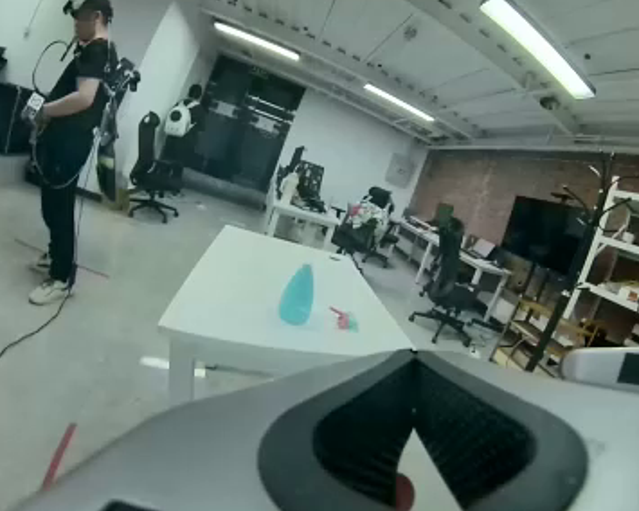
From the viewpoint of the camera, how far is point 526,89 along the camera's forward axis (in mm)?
1923

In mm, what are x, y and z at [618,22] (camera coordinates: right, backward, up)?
(1892, -680, 1589)

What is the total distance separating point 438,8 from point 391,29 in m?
0.89

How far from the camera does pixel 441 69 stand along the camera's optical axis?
2.71 m

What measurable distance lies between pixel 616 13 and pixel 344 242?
3.33 m

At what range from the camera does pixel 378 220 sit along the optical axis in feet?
10.19

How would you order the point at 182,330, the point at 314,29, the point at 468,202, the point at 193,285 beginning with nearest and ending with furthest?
the point at 182,330
the point at 193,285
the point at 314,29
the point at 468,202

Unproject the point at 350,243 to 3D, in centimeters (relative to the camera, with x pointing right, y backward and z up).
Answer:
(35.3, -323.8, 13.5)

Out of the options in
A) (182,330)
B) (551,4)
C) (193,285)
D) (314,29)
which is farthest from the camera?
(314,29)

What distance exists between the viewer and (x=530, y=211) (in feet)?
8.12

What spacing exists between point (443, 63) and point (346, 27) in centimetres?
131.6

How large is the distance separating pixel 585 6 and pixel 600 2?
11.6 cm

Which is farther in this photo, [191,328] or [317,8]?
[317,8]

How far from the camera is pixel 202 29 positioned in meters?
3.40

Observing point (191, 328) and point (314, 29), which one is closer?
point (191, 328)

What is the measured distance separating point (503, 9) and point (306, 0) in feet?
7.82

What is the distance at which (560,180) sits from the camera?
243.3 centimetres

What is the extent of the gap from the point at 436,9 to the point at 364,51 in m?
1.75

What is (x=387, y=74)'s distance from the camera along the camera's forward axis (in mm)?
3570

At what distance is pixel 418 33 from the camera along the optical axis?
221.0 cm

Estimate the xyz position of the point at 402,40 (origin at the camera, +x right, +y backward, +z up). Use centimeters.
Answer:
(80.9, -248.3, 250.4)

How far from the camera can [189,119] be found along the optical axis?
378.8cm

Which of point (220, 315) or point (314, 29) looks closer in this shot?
point (220, 315)
